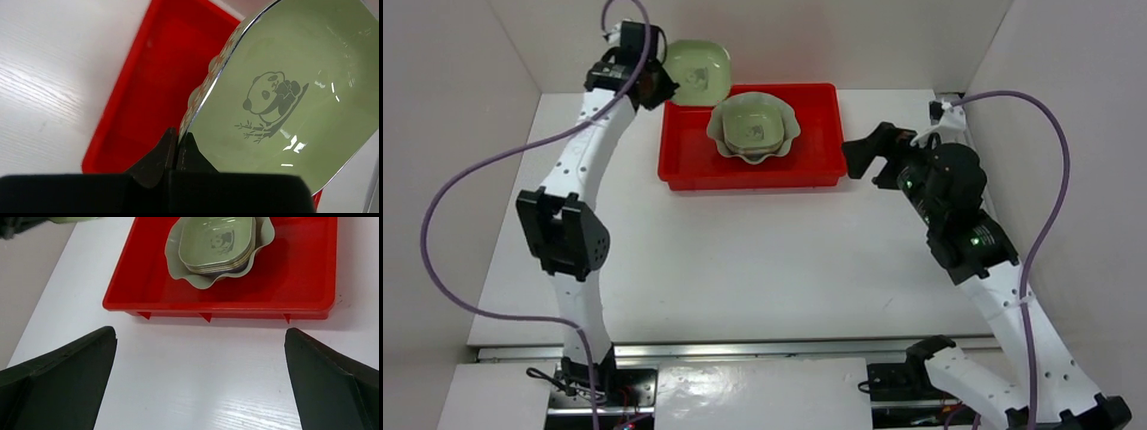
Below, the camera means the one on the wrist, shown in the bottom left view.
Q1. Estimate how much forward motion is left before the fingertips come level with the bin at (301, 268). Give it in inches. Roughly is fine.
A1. 11 in

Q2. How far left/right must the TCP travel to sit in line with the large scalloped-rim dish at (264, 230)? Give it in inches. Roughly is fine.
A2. Right 4 in

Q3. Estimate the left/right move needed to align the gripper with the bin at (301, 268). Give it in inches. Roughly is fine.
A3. Right 6 in

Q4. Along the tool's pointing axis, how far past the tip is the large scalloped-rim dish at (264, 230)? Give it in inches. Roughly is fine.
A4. 13 in

